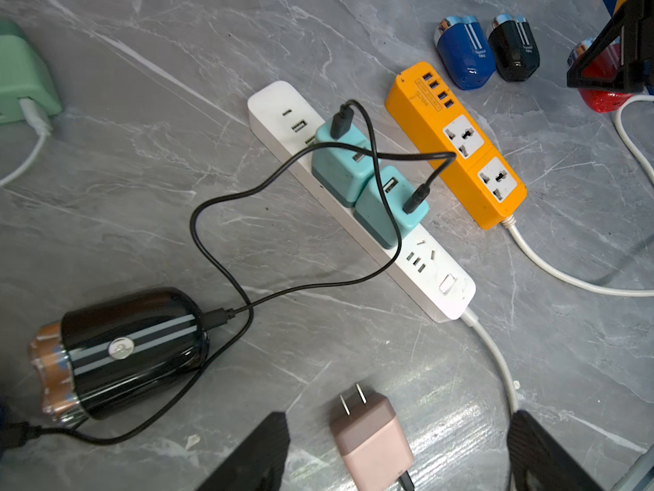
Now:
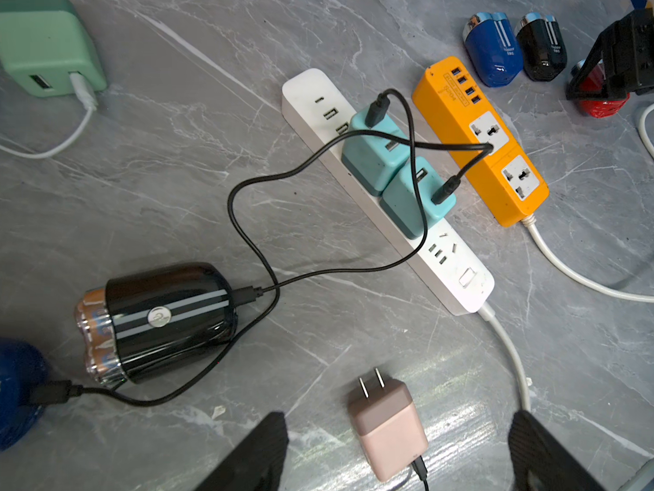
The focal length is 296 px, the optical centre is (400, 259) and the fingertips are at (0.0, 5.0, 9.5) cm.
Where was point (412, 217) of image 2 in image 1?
[385, 227]
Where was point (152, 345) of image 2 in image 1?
[116, 378]
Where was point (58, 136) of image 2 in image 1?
[10, 164]
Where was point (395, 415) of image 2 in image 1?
[378, 431]
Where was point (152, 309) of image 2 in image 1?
[113, 341]
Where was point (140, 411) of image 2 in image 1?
[106, 448]
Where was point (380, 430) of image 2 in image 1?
[363, 448]
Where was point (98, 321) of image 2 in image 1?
[55, 358]
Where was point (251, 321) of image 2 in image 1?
[224, 344]
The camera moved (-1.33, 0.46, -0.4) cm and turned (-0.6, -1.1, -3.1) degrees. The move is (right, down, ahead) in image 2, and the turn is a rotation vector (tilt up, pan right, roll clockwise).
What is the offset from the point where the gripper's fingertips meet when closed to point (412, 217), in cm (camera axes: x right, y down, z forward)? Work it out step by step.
In image 1: (385, 227)
Lens distortion: small
Without the rotation = (385, 227) rotated by (0.6, 1.1, 3.1) degrees = (393, 223)
Disparity in x = 393 − 412 = -19 px
Pixels from centre = 393 − 400 = -7 px
Depth = (focal length × move right − pixels from centre × move ahead) / disparity = (296 × (-1.33) − (-7) × (-0.4)) / (-19) = (-393.68 − 2.8) / (-19) = -396.48 / (-19) = 20.9 cm
Right of the camera ≈ 0.8 cm
Down from the camera ≈ -2.8 cm
Offset = (right, down, depth) − fingertips = (0.8, -2.8, 20.9) − (0.0, 5.0, 9.5) = (0.8, -7.8, 11.4) cm
If I closed now, would that point be between the fingertips? no
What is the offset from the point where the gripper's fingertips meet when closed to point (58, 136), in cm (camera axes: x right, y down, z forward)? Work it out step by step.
In image 1: (10, 164)
Lens distortion: small
Without the rotation = (10, 164) rotated by (0.6, 1.1, 3.1) degrees = (29, 143)
Disparity in x = 29 − 58 = -29 px
Pixels from centre = 29 − 400 = -371 px
Depth = (focal length × move right − pixels from centre × move ahead) / disparity = (296 × (-1.33) − (-371) × (-0.4)) / (-29) = (-393.68 − 148.4) / (-29) = -542.08 / (-29) = 18.7 cm
Right of the camera ≈ -21.7 cm
Down from the camera ≈ -7.3 cm
Offset = (right, down, depth) − fingertips = (-21.7, -7.3, 18.7) − (0.0, 5.0, 9.5) = (-21.7, -12.3, 9.2) cm
If I closed now, would that point be between the fingertips? no
